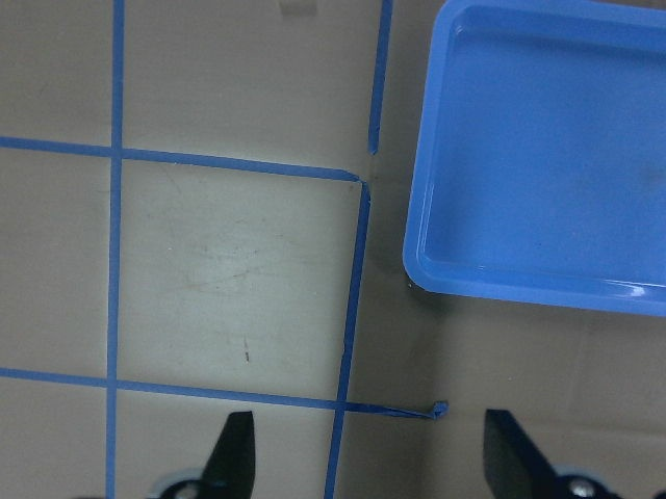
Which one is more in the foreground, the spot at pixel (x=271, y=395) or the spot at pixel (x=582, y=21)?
The spot at pixel (x=582, y=21) is the nearer one.
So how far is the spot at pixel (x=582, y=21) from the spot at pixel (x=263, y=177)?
It comes to 31.2 centimeters.
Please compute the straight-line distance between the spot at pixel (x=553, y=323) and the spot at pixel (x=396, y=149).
About 23.9 centimeters.
